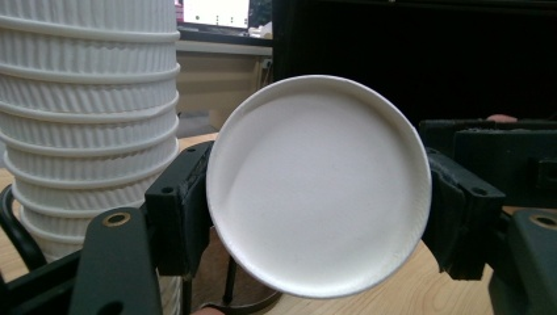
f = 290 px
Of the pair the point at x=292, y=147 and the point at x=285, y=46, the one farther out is the point at x=285, y=46.
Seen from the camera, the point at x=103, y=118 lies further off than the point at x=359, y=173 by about 2.4 cm.
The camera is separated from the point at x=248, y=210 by 8.8 cm.
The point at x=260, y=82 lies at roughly 198.4 cm from the camera.
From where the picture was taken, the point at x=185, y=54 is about 157.7 cm away.
